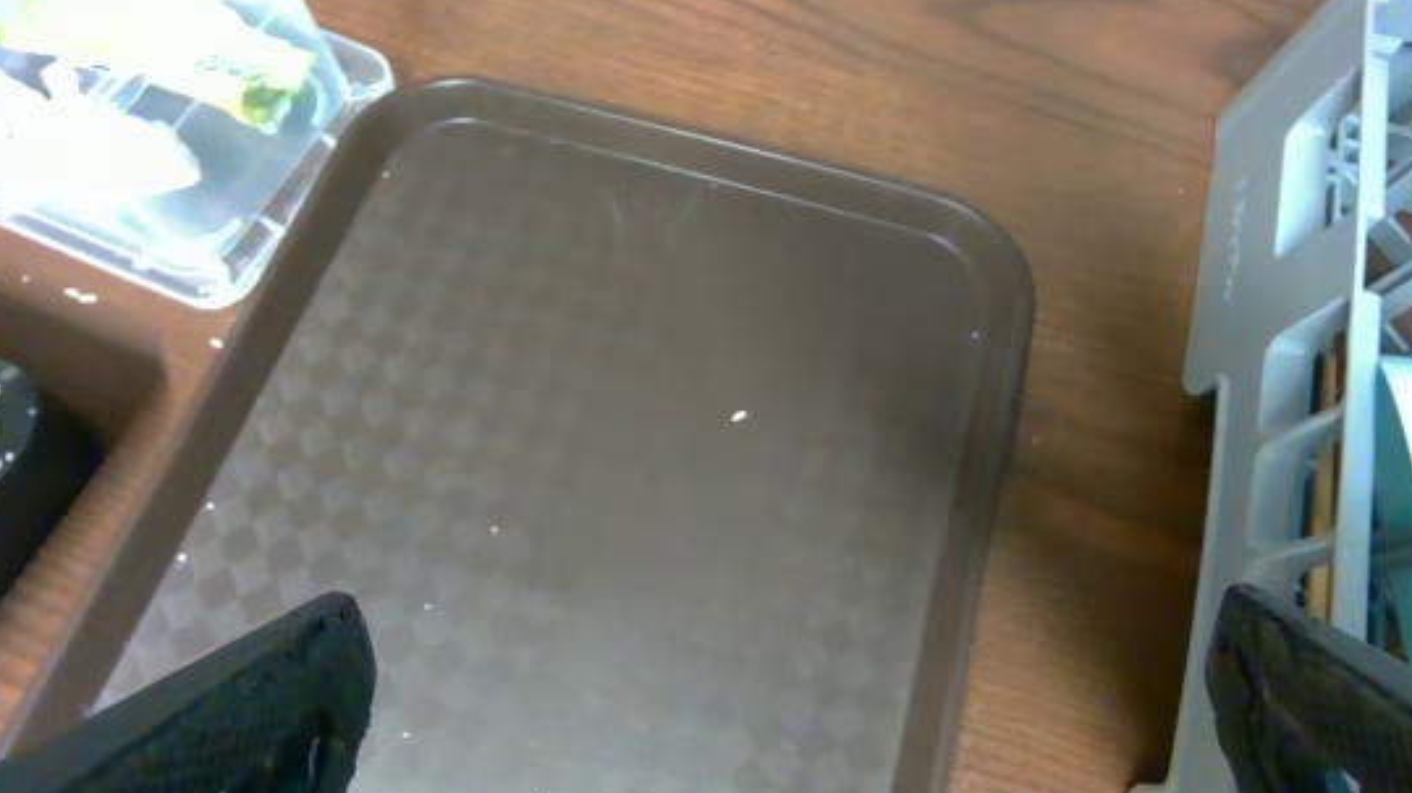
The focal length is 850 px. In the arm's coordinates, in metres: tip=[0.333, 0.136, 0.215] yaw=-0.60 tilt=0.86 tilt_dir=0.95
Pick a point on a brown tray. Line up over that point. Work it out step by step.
Brown tray: at (619, 370)
Spot straight below the gripper: (761, 716)
Gap right in the picture ~ -0.058 m
Gap up in the picture ~ 0.127 m
Picture right, in the arm's axes = (cos(yaw), sin(yaw)) = (cos(-0.60), sin(-0.60)) = (0.825, -0.565)
Picture up, in the arm's axes = (-sin(yaw), cos(yaw)) = (0.565, 0.825)
Move = gap right * picture right + gap up * picture up = -0.058 * (0.825, -0.565) + 0.127 * (0.565, 0.825) = (0.024, 0.138) m
New position = tip + move = (0.333, 0.136) + (0.024, 0.138) = (0.357, 0.274) m
Length of the move = sqrt(0.024**2 + 0.138**2) = 0.140 m
Lined up already (within 0.02 m)? 0.140 >= 0.02, so no
